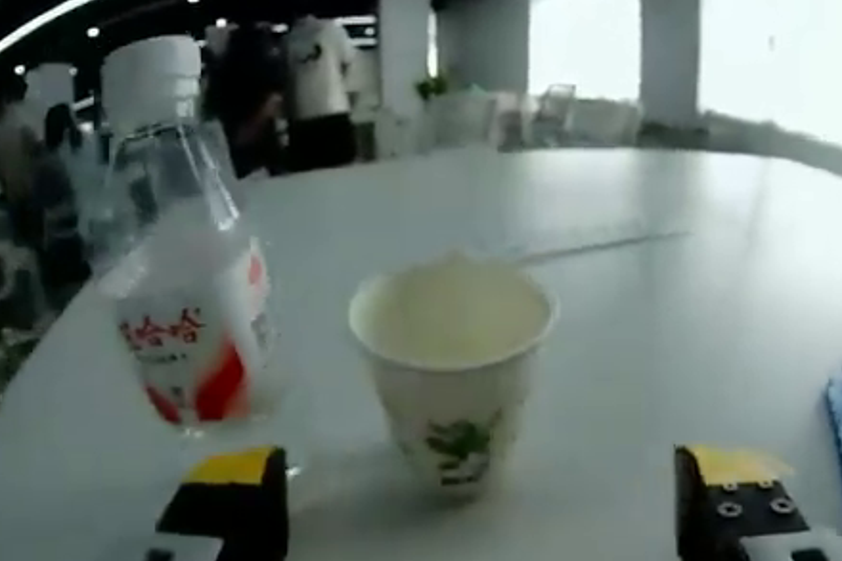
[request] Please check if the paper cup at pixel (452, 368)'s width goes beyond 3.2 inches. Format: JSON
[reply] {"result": false}
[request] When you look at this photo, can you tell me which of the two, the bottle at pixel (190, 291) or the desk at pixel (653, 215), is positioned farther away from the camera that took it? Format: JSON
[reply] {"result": "desk"}
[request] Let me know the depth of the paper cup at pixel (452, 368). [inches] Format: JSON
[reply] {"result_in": 4.4}
